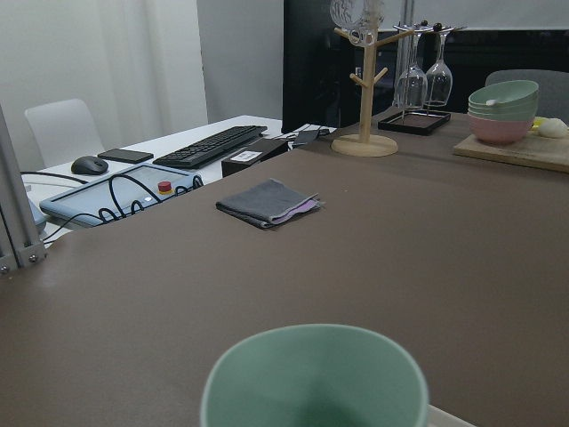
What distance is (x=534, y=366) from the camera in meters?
0.346

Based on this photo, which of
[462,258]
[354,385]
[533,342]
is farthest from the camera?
[462,258]

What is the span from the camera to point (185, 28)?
2.196 meters

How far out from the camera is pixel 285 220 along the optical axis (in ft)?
1.962

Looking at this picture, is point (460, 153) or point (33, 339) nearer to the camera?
point (33, 339)

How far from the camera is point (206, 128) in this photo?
1.576m

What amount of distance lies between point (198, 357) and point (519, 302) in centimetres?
32.3

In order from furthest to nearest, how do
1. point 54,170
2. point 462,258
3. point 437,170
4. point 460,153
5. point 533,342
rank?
point 54,170
point 460,153
point 437,170
point 462,258
point 533,342

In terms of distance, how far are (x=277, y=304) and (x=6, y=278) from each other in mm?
322

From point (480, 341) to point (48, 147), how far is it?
6.604 ft

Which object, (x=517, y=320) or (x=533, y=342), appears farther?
(x=517, y=320)

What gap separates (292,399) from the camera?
20.3 centimetres

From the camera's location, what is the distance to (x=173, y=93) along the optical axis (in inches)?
94.13

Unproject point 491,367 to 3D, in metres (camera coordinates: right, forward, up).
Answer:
(0.172, 0.345, -0.127)

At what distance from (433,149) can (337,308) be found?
2.047 feet

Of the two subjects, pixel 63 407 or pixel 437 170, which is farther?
pixel 437 170

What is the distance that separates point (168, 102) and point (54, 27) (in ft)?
2.192

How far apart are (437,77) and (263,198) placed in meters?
0.737

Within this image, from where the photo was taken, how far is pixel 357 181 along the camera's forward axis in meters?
0.748

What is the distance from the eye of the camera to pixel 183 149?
1.250m

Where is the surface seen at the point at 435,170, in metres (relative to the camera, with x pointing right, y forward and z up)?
(0.288, 0.794, 0.088)

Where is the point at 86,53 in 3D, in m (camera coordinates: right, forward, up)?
(-1.099, 2.288, 0.899)

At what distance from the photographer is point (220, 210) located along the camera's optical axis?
0.643 metres
